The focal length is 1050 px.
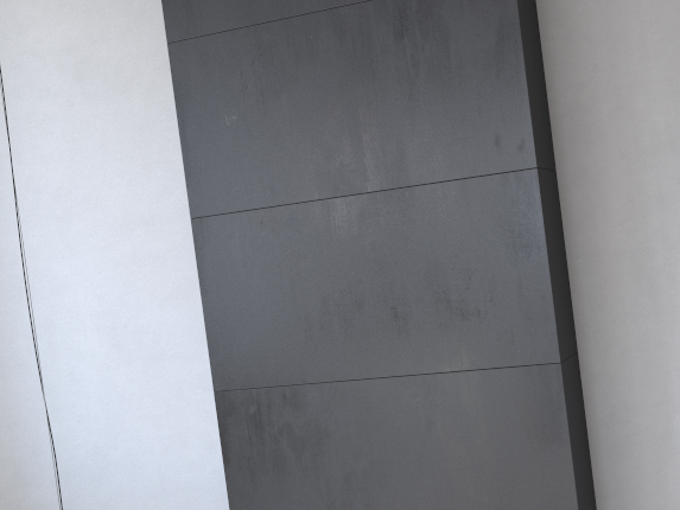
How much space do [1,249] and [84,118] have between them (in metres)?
0.80

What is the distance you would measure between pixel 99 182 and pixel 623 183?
2.45m

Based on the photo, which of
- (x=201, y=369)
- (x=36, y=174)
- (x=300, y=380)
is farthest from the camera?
(x=36, y=174)

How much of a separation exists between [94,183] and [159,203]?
37 centimetres

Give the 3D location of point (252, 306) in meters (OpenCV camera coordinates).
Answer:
(-0.36, 0.21, 4.39)

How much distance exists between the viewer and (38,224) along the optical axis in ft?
17.1

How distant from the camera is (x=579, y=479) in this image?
3.94 metres

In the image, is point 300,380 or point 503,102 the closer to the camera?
point 503,102

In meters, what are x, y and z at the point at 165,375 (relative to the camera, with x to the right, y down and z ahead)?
(-0.80, 0.56, 4.97)

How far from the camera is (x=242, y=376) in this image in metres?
4.43

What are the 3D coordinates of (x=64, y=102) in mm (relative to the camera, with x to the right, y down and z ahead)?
(-1284, -713, 5118)

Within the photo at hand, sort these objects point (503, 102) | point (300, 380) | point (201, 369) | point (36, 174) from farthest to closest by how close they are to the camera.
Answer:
1. point (36, 174)
2. point (201, 369)
3. point (300, 380)
4. point (503, 102)

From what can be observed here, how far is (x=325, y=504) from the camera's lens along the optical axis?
4298 millimetres

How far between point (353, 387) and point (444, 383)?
39 cm

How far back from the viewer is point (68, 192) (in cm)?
514

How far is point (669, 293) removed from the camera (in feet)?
13.1

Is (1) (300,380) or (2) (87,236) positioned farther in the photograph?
(2) (87,236)

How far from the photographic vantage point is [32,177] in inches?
205

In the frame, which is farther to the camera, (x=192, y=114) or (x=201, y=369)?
(x=201, y=369)

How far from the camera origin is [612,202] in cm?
408

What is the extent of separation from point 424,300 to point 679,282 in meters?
0.99

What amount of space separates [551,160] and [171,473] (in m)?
2.31

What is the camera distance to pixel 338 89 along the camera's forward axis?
419 centimetres
